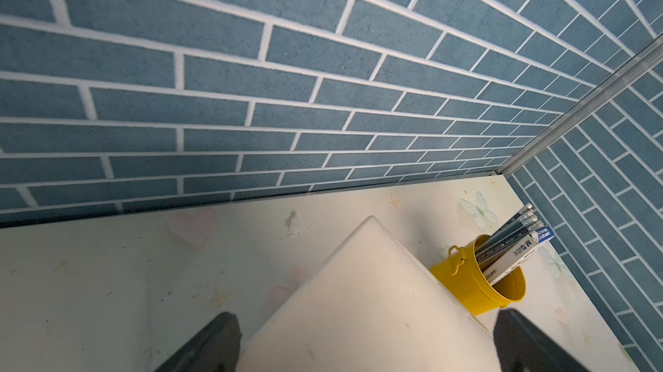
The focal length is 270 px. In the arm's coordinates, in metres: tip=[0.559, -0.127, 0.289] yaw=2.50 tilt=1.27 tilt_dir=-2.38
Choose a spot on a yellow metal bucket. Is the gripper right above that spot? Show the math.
Yellow metal bucket: at (457, 272)
Going straight down, the gripper lands: below the picture
Offset right in the picture ≈ 0.252 m
Offset up in the picture ≈ 0.134 m
Picture right, in the arm's axes = (cos(yaw), sin(yaw)) = (cos(2.50), sin(2.50)) = (-0.801, 0.598)
Picture up, in the arm's axes = (-sin(yaw), cos(yaw)) = (-0.598, -0.801)
Move = offset right * picture right + offset up * picture up = 0.252 * (-0.801, 0.598) + 0.134 * (-0.598, -0.801) = (-0.282, 0.043) m
New position = tip + move = (0.559, -0.127) + (-0.282, 0.043) = (0.277, -0.084) m
Distance to move = sqrt((-0.282)^2 + 0.043^2) = 0.285 m
Lined up (within 0.02 m)? 0.285 >= 0.02, so no
